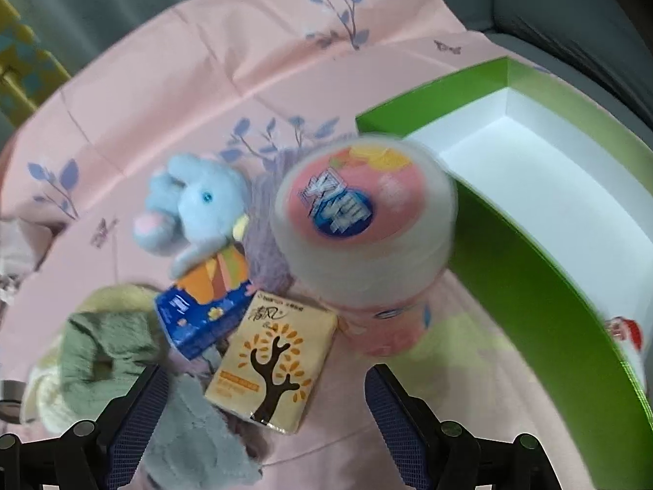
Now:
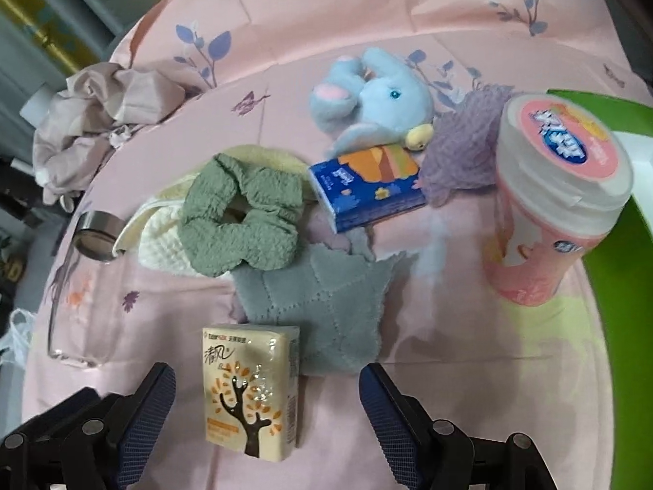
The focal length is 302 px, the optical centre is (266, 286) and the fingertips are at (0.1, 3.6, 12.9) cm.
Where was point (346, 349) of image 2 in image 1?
[226, 466]
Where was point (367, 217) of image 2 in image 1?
[212, 337]
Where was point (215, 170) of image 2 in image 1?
[73, 331]
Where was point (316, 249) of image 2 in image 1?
[181, 380]
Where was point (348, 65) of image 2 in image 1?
[162, 180]
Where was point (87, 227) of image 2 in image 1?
[1, 399]
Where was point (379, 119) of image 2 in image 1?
[201, 230]
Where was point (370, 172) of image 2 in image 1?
[203, 292]
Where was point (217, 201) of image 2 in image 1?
[82, 362]
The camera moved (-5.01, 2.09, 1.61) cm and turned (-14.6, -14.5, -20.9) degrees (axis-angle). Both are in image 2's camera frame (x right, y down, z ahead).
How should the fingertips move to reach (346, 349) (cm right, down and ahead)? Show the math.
In image 1: (226, 466)
Lens distortion: too large to triangulate
Estimated depth ≈ 14.8 cm
Right of the camera ≈ 4.1 cm
Down from the camera ≈ 3.2 cm
Offset = (right, down, depth) - fingertips = (4.1, 3.2, 14.8) - (0.1, 3.6, 12.9) = (4.0, -0.4, 1.9) cm
Would closing now pinch that exact spot? no
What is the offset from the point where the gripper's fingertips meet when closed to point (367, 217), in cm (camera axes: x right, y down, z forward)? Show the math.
In image 1: (212, 337)
Lens distortion: too large to triangulate
Estimated depth ≈ 18.2 cm
Right of the camera ≈ 6.5 cm
Down from the camera ≈ -4.5 cm
Offset = (right, down, depth) - fingertips = (6.5, -4.5, 18.2) - (0.1, 3.6, 12.9) = (6.4, -8.1, 5.3) cm
Would closing now pinch that exact spot? no
